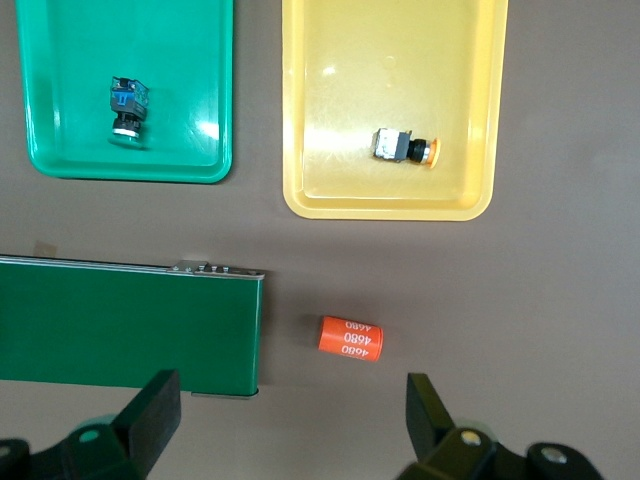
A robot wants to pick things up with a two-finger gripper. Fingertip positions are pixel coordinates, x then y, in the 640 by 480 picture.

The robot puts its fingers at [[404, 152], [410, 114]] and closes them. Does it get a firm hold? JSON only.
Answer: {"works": false, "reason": "finger_hits_object"}

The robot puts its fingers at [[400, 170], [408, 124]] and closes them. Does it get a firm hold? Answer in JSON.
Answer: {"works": true}

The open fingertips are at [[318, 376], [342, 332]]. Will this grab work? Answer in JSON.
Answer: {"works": false, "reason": "finger_hits_object"}

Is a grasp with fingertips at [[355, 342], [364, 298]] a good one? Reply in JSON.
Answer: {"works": false, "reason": "finger_hits_object"}

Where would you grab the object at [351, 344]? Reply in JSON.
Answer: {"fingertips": [[354, 365], [356, 307]]}

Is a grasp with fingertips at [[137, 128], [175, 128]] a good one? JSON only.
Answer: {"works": false, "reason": "finger_hits_object"}

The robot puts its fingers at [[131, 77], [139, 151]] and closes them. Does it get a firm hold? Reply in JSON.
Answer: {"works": true}

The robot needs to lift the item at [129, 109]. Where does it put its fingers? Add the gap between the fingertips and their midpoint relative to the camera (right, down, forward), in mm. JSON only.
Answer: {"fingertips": [[114, 113], [153, 115]], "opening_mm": 49, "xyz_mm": [-237, -160, 484]}

